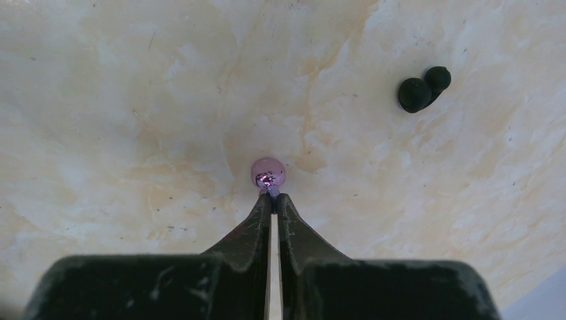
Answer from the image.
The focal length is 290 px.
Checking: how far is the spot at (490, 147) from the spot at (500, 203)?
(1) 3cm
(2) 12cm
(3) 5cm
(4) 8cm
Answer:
(4)
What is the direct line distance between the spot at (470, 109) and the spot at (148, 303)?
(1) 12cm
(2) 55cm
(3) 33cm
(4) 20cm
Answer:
(4)
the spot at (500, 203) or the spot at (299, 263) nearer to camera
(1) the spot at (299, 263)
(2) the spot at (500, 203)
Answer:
(1)
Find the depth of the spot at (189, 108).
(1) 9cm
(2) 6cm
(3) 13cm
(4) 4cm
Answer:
(3)
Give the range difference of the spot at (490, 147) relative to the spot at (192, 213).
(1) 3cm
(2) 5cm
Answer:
(1)
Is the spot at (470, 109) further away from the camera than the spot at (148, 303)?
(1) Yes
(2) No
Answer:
(1)
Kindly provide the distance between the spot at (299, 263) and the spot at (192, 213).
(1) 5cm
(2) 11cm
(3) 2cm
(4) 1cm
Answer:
(2)
